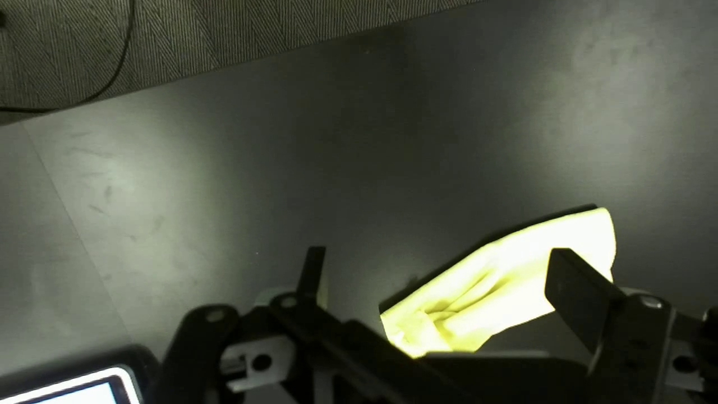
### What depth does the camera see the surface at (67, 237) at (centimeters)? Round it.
52 centimeters.

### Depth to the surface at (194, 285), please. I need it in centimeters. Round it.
54 centimeters.

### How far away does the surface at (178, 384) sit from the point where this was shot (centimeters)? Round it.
8 centimeters.

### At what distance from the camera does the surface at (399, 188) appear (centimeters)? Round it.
51 centimeters.

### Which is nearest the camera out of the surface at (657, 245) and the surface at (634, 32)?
The surface at (634, 32).

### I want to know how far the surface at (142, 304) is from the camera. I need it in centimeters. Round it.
55 centimeters.

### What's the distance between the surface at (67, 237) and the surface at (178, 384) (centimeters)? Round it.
55 centimeters.

